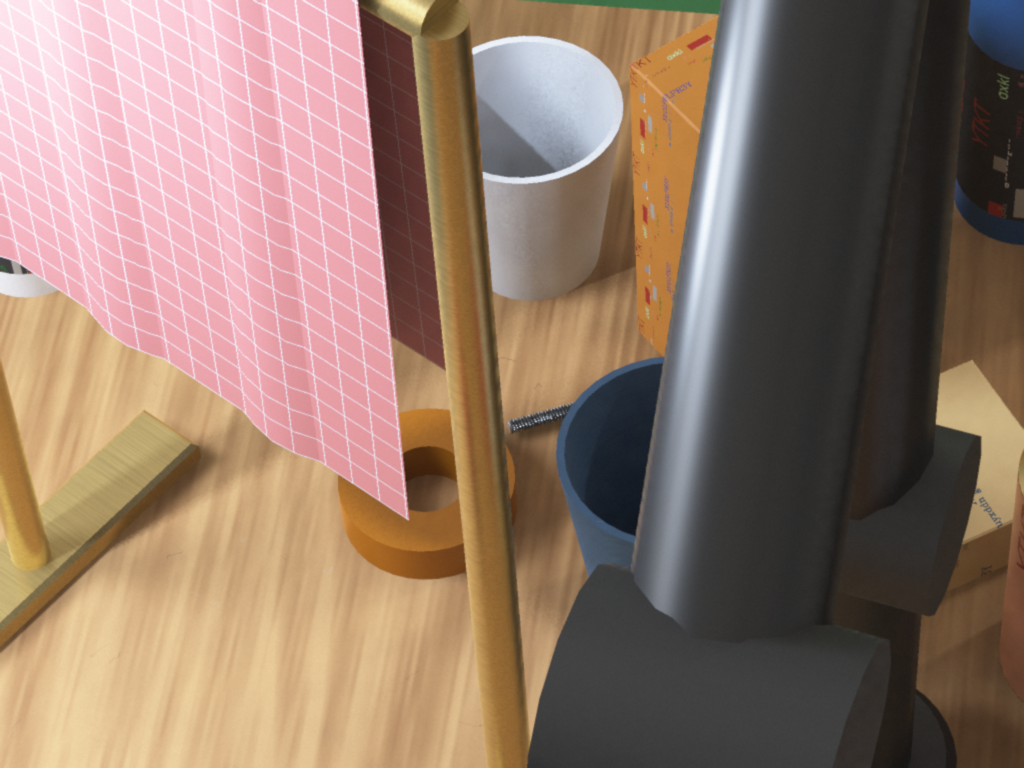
The camera's distance to the point at (592, 746) comes out to 0.8m.
Looking through the camera, the cup at (540, 134) is about 1.5m away.
The distance separating the point at (353, 491) and the cup at (540, 134) is roughly 0.2m.
Along the camera's viewing axis, the point at (337, 608) is 1.4m out.
A straight line from the point at (962, 118) to the point at (337, 608) would be 0.3m long.
The depth of the point at (353, 491) is 1.4m.
